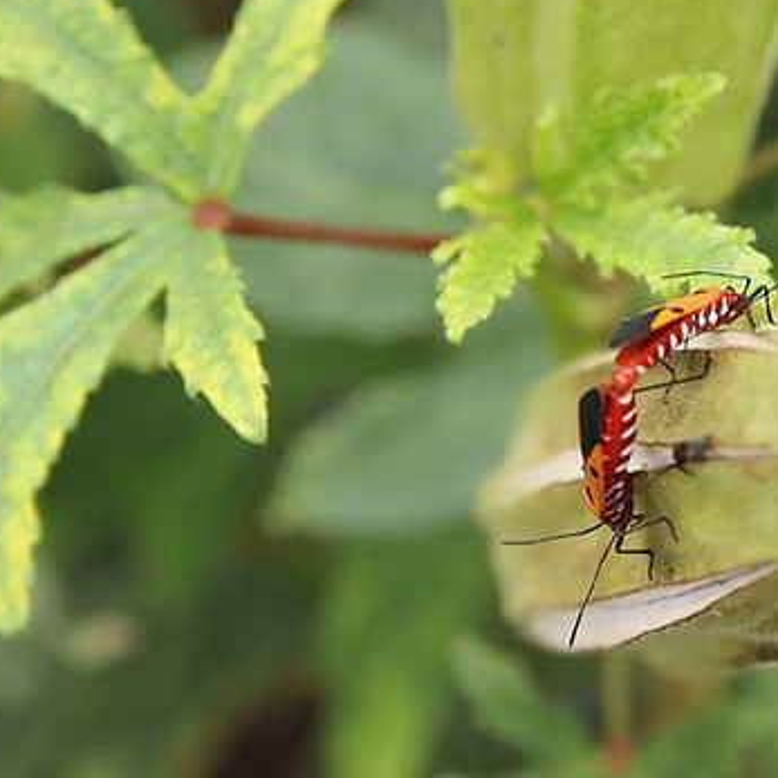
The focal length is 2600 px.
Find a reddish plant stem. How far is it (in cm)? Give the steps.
Position in the image: (312, 229)
Edge pixels: (196, 216), (449, 238)
Size in pixels = sqrt((449 - 196)**2 + (238 - 216)**2) = 254 px
Real size ~ 2.6 cm
Depth = focal length * real size / size in pixels = 2600 * 2.6 / 254 = 26.6 cm
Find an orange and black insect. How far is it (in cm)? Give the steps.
Position in the image: (608, 480)
Edge pixels: (572, 644), (610, 391)
Size in pixels = sqrt((610 - 572)**2 + (644 - 391)**2) = 256 px
Real size ~ 2.2 cm
Depth = focal length * real size / size in pixels = 2600 * 2.2 / 256 = 22.3 cm
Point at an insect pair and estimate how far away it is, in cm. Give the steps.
Position in the image: (622, 409)
Edge pixels: (572, 642), (711, 274)
Size in pixels = sqrt((711 - 572)**2 + (642 - 274)**2) = 393 px
Real size ~ 3.4 cm
Depth = focal length * real size / size in pixels = 2600 * 3.4 / 393 = 22.5 cm
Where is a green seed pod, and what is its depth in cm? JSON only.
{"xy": [765, 492], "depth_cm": 21.4}
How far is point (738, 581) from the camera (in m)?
0.218
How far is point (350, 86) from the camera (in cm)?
39.7
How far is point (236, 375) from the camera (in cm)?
24.4
